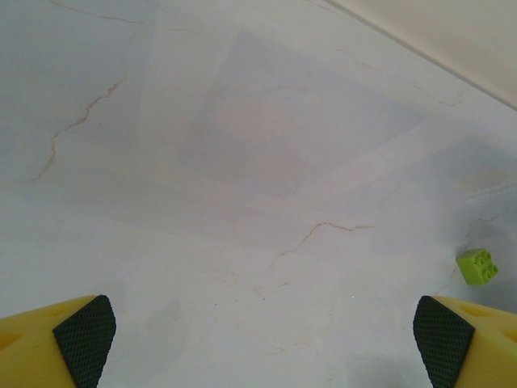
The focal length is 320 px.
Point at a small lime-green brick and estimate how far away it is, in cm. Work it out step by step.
Location: (477, 265)
Edge pixels: (462, 274), (491, 259)
Span in the image = √((491 - 462)² + (274 - 259)²) = 33 px
Physical span ≈ 3.7 cm
Distance from the camera = focal length · physical span / span in the image = 320 · 3.7 / 33 = 35.9 cm
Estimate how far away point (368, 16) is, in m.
0.448
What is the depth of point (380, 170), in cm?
35.5
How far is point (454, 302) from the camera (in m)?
0.084
